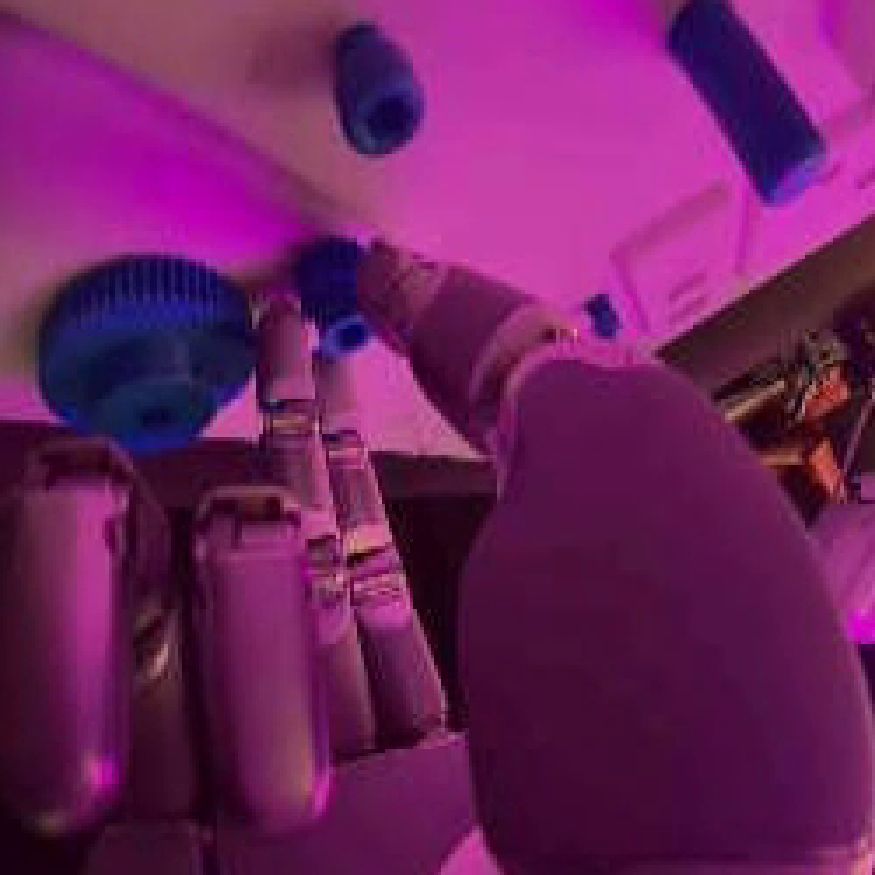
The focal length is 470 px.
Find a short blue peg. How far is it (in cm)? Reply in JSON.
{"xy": [372, 85], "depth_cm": 6.1}
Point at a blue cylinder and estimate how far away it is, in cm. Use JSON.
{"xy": [750, 89], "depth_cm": 6.9}
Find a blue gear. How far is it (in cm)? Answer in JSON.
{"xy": [145, 348], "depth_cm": 9.9}
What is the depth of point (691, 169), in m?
0.141
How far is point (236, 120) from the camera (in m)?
0.072
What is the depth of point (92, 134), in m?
0.060
